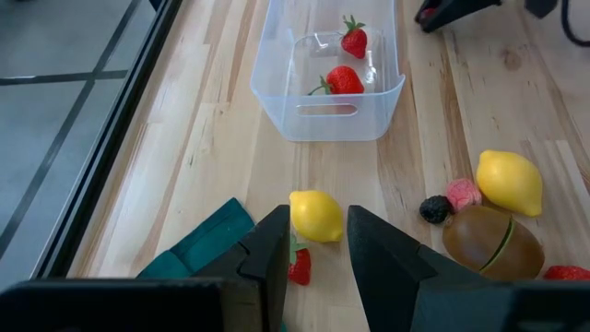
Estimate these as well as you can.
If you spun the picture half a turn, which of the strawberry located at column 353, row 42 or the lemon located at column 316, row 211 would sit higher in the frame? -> the lemon
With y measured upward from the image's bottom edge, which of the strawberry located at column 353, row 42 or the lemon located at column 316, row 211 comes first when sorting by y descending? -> the strawberry
